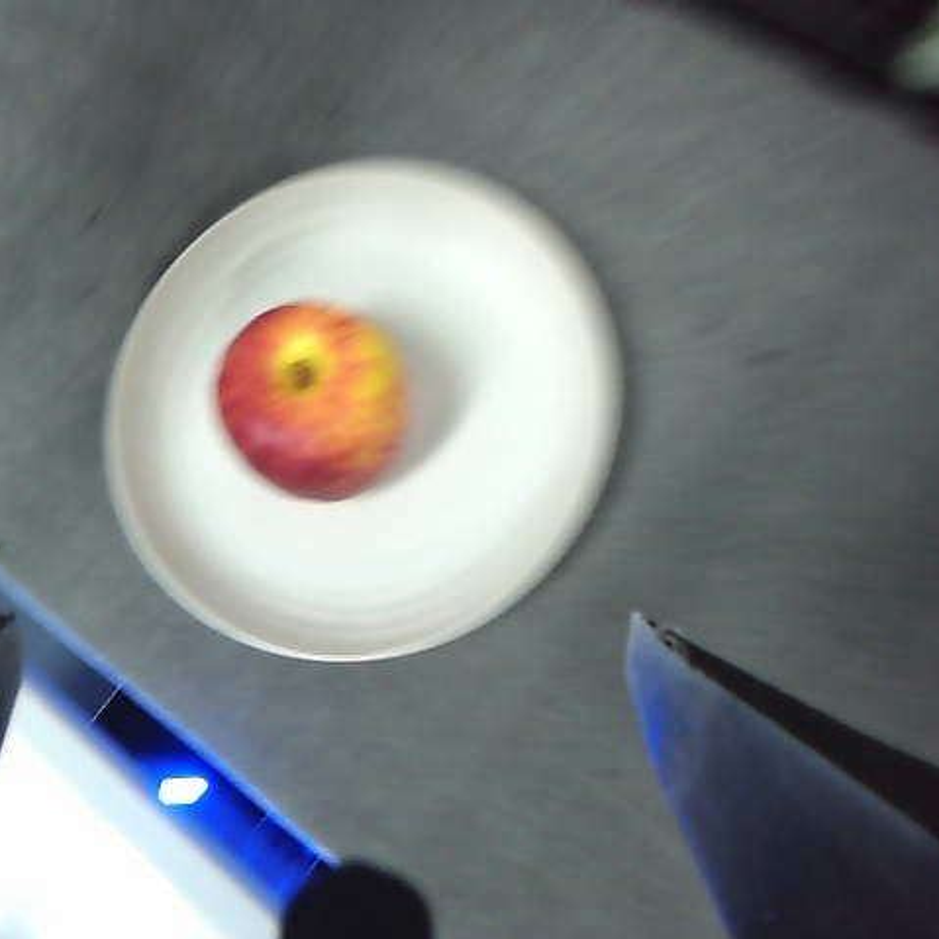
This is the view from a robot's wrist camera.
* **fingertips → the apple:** 17 cm
